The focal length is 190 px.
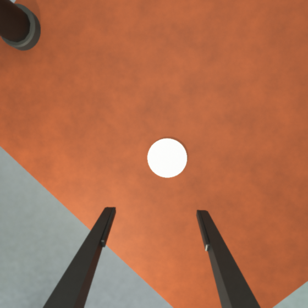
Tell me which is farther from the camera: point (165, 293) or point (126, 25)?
point (165, 293)

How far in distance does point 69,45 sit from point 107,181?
32.3cm

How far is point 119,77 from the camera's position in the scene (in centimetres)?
41.6

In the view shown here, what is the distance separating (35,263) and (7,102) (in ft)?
4.884

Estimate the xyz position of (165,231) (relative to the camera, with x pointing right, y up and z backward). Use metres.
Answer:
(0.028, -0.186, -0.447)

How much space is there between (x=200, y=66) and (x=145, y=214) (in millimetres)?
356

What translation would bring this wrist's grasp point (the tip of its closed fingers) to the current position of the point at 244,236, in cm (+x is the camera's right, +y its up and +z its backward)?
(20.7, -15.0, -29.5)

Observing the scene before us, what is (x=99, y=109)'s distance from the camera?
1.408 ft

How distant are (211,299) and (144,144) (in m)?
0.412

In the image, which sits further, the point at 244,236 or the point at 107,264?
the point at 107,264

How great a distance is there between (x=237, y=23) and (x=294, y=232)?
18.30 inches

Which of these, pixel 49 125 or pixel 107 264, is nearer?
pixel 49 125

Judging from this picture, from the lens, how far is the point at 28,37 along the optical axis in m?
0.407

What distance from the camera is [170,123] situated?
416 millimetres

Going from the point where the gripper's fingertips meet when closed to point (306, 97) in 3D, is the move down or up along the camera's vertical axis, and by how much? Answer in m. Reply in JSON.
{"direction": "up", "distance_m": 0.156}

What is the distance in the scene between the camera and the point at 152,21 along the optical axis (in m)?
0.394

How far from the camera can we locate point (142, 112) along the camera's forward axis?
0.419m

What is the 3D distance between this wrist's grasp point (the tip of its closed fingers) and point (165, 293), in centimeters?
45.7

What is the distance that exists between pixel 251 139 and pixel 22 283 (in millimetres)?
1952

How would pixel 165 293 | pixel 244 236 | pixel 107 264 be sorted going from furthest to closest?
1. pixel 107 264
2. pixel 165 293
3. pixel 244 236

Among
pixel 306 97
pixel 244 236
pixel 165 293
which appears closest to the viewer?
pixel 306 97

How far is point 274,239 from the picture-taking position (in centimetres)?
42.1

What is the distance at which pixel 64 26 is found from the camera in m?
0.416

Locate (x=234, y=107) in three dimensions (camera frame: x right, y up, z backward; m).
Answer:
(0.172, 0.098, -0.397)

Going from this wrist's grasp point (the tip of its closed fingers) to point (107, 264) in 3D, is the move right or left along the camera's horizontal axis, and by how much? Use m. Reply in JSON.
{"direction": "left", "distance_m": 0.339}

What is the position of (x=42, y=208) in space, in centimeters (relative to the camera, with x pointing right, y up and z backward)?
(-82.5, -39.9, -137.1)

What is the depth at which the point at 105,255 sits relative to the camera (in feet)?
4.461
